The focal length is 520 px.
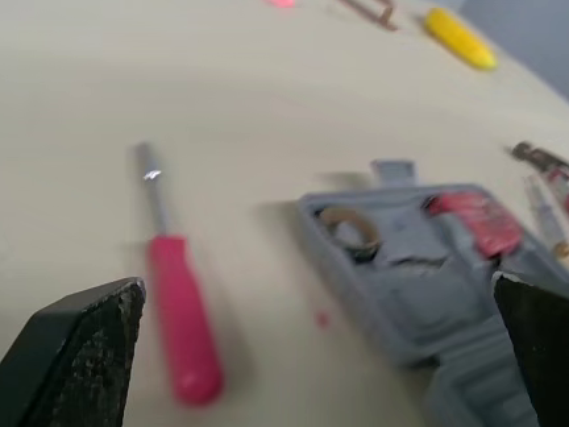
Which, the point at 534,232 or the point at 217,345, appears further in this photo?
the point at 534,232

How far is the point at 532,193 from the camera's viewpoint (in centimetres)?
49.3

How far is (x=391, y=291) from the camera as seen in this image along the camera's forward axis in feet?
0.938

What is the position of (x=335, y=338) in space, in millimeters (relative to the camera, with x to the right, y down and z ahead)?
(25, 61, 252)

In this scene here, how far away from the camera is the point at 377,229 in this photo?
31.8 cm

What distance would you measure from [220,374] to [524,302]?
0.439 feet

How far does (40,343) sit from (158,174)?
0.231 meters

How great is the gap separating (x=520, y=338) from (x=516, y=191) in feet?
1.404

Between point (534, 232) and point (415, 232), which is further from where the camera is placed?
point (534, 232)

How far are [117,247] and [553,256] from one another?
310 millimetres

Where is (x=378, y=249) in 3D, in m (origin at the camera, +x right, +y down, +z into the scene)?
(0.056, 0.022, 0.306)

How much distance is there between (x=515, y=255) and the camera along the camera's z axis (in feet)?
1.212

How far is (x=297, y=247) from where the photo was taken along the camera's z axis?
0.294 m

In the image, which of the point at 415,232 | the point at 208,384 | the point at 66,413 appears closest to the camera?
the point at 66,413

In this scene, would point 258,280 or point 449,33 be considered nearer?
point 258,280

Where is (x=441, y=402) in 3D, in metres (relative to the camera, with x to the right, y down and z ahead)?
(0.070, 0.084, 0.226)

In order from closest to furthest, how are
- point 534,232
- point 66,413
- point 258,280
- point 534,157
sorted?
point 66,413 < point 258,280 < point 534,232 < point 534,157

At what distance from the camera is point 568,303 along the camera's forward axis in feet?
0.262

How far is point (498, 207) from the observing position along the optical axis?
40.2 centimetres

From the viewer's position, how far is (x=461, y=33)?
0.772 metres

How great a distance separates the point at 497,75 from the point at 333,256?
2.122 feet

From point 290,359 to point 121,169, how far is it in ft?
0.462

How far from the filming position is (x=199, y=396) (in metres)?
0.192
